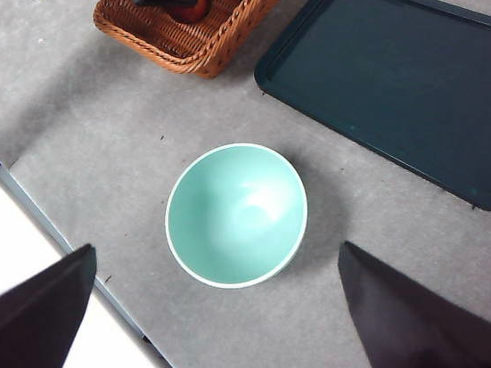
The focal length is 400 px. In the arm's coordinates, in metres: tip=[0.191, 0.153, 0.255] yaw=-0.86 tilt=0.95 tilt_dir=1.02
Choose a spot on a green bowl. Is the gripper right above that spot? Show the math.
Green bowl: pixel (237, 215)
Spot straight below the gripper: (330, 336)
Error right in the picture ≈ -0.070 m
Error up in the picture ≈ 0.105 m
Picture right, in the arm's axes = (cos(yaw), sin(yaw)) = (cos(-0.86), sin(-0.86)) = (0.652, -0.758)
Picture up, in the arm's axes = (-sin(yaw), cos(yaw)) = (0.758, 0.652)
Move = error right × picture right + error up × picture up = -0.070 × (0.652, -0.758) + 0.105 × (0.758, 0.652) = (0.034, 0.122) m
Goal = tip + move = (0.191, 0.153) + (0.034, 0.122) = (0.225, 0.275) m
Distance to move = √(0.034² + 0.122²) = 0.127 m
Lined up (within 0.02 m)? 0.127 ≥ 0.02, so no
